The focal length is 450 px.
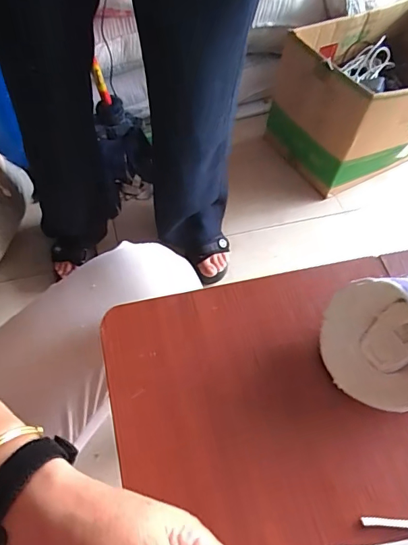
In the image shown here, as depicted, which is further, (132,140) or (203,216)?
(132,140)

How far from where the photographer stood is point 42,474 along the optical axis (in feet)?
0.850

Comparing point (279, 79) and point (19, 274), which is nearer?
point (19, 274)

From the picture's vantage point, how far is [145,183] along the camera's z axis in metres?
1.203

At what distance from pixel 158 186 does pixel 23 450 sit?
96.6 centimetres

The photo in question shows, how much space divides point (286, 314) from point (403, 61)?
1.105 metres

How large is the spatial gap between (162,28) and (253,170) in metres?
0.700

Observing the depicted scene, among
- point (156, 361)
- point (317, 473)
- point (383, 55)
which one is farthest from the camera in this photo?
point (383, 55)

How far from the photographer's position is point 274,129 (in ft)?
4.240

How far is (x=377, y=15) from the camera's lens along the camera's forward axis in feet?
3.625

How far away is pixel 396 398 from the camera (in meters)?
0.371

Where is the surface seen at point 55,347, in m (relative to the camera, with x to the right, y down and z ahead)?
(-0.147, 0.074, 0.447)

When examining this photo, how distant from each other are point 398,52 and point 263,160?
0.456 m

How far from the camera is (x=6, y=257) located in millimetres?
1045

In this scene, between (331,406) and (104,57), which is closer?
(331,406)

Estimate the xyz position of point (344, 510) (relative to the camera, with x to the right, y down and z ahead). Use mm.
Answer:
(107, 180, 350)

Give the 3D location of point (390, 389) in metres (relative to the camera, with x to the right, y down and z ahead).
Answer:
(0.153, 0.096, 0.376)

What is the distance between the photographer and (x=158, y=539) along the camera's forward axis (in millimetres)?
239

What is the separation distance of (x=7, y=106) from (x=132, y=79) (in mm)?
346

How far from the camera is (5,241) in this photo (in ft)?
3.364

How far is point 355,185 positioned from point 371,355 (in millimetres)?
958

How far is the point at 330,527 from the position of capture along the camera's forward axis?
34.4 centimetres

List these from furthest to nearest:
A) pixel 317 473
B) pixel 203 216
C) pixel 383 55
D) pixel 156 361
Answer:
pixel 383 55, pixel 203 216, pixel 156 361, pixel 317 473
